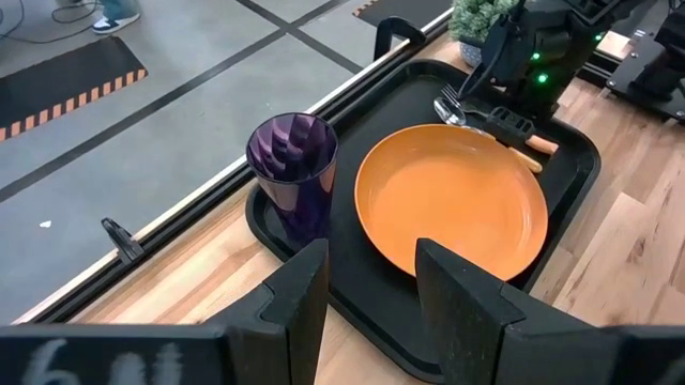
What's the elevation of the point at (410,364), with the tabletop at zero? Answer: 0.7 in.
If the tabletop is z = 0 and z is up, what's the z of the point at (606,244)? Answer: 0.0 in.
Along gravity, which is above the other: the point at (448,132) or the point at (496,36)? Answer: The point at (496,36).
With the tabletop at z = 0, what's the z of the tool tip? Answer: 12.7 in.
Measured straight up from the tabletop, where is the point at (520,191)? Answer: 0.8 in.
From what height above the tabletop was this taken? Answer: 16.8 in.
